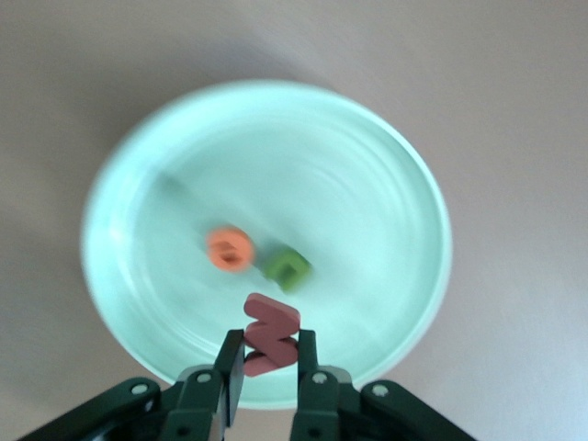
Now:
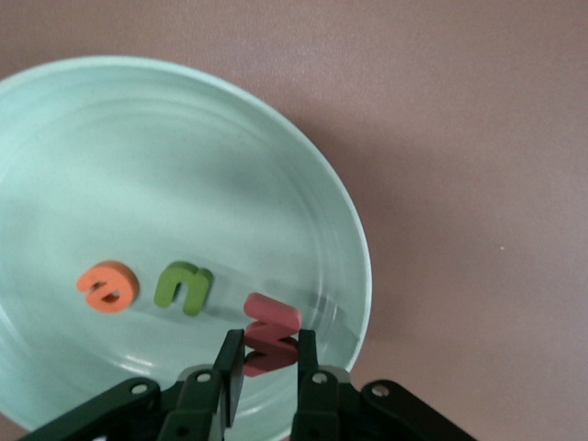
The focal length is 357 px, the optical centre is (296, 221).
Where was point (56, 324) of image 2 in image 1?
[167, 263]
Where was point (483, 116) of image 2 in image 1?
[535, 225]
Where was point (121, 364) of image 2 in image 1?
[204, 310]
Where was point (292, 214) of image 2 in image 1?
[391, 245]
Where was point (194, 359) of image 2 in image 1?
hidden
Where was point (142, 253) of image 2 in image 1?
[268, 232]
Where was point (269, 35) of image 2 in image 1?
[436, 118]
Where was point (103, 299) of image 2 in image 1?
[223, 259]
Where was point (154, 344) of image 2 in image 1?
[239, 303]
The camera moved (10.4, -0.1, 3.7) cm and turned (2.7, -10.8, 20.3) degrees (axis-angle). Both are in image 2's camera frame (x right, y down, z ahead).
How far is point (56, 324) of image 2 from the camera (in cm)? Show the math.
Match in image 1: (167, 263)
Lens distortion: small
Without the rotation = (167, 263) rotated by (-2.7, 10.8, -20.3) degrees = (261, 307)
Disparity in x = 261 - 56 = 205 px
Pixels from centre = 261 - 296 = -35 px
Depth = (focal length * move right - pixels from centre * move ahead) / disparity = (357 * 10.4 - (-35) * 3.7) / 205 = (3712.8 - (-129.5)) / 205 = 3842.3 / 205 = 18.7 cm
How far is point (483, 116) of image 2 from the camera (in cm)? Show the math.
Match in image 1: (535, 225)
Lens distortion: small
Without the rotation = (535, 225) rotated by (-2.7, 10.8, -20.3) degrees = (632, 134)
Disparity in x = 632 - 483 = 149 px
Pixels from centre = 632 - 296 = 336 px
Depth = (focal length * move right - pixels from centre * move ahead) / disparity = (357 * 10.4 - 336 * 3.7) / 149 = (3712.8 - 1243.2) / 149 = 2469.6 / 149 = 16.6 cm
